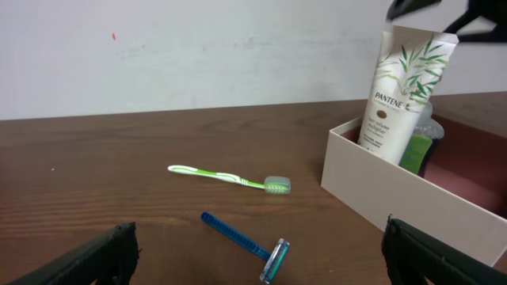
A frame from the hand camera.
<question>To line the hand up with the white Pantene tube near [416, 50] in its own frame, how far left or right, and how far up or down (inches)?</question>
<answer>right 6.0 in, up 1.8 in</answer>
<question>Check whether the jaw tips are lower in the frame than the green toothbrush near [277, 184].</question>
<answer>yes</answer>
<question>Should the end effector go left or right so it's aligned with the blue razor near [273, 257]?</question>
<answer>right</answer>
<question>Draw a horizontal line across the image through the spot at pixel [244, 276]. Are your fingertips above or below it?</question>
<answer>above</answer>
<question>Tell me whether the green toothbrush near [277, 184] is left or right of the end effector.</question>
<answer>right</answer>
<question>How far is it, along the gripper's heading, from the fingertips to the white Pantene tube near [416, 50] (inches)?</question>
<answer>7.2 in</answer>
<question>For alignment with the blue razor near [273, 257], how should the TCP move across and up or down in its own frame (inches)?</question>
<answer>right 0.8 in, down 5.7 in</answer>
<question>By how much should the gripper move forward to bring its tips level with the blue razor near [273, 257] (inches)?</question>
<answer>4.4 in</answer>
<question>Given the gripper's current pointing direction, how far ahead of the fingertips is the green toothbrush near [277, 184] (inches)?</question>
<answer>8.8 in</answer>
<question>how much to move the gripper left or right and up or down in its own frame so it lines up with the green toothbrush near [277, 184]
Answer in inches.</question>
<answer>right 1.2 in, down 5.3 in</answer>
